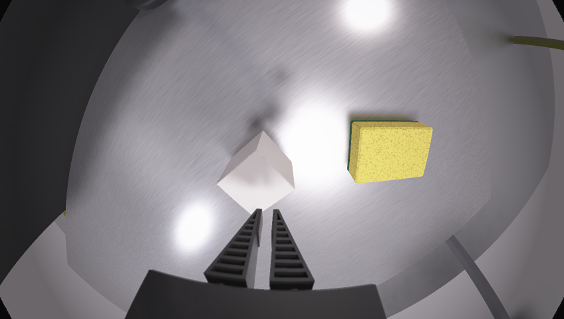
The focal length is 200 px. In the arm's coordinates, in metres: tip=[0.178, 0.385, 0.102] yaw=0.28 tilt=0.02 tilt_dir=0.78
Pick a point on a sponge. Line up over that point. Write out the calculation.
Sponge: at (387, 149)
Where the gripper would land: (270, 192)
Error right in the image ≈ 0.125 m
Error up in the image ≈ 0.035 m
Image right, in the arm's axes = (cos(yaw), sin(yaw)) = (cos(0.28), sin(0.28)) = (0.961, 0.276)
Image up, in the arm's axes = (-sin(yaw), cos(yaw)) = (-0.276, 0.961)
Move = error right × image right + error up × image up = 0.125 × (0.961, 0.276) + 0.035 × (-0.276, 0.961) = (0.110, 0.068) m
New position = tip + move = (0.178, 0.385) + (0.110, 0.068) = (0.288, 0.453) m
Length of the move = √(0.110² + 0.068²) = 0.129 m
Lined up before the move (within 0.02 m)? 0.129 ≥ 0.02, so no
